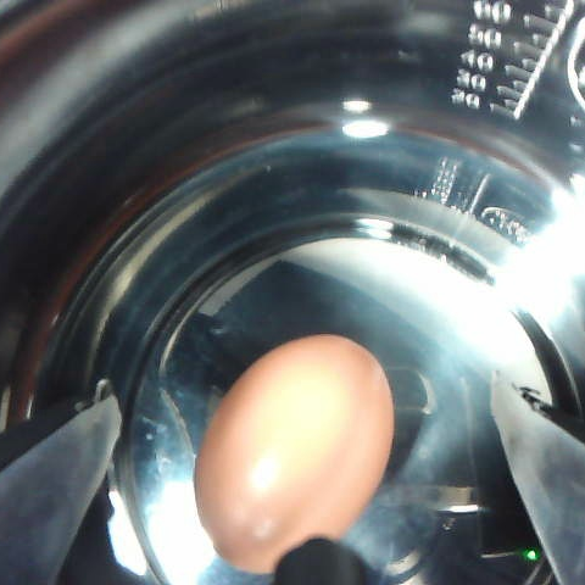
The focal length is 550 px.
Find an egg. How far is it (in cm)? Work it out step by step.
Pixel: (295, 452)
Edge pixels: (223, 559), (363, 348)
Size in pixels = √((363 - 223)² + (559 - 348)²) = 253 px
Real size ≈ 5.7 cm
Distance = focal length · real size / size in pixels = 550 · 5.7 / 253 = 12.4 cm
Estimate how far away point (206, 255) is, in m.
0.174
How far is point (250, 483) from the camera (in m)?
0.116
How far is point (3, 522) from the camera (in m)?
0.088
